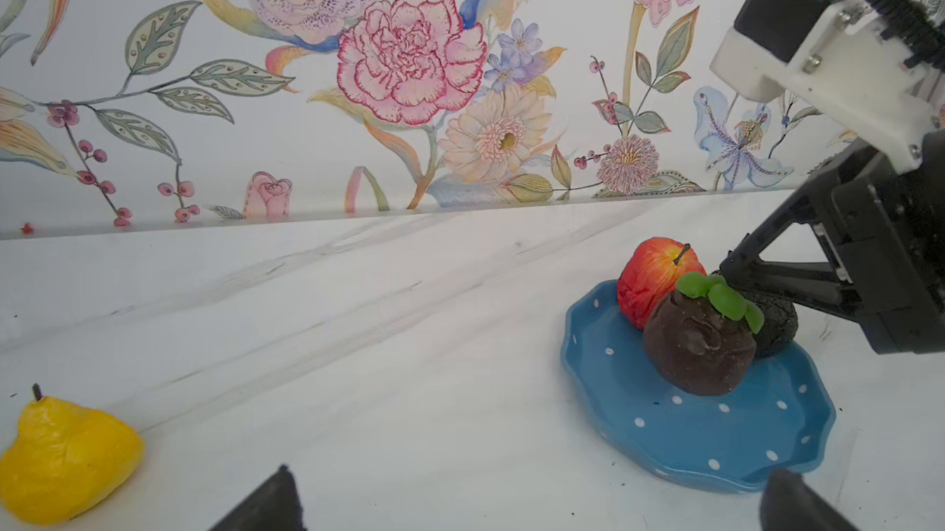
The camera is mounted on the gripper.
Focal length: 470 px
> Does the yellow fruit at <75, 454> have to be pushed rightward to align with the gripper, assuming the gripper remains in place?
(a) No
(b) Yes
b
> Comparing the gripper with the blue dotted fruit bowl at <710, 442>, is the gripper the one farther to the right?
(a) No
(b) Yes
a
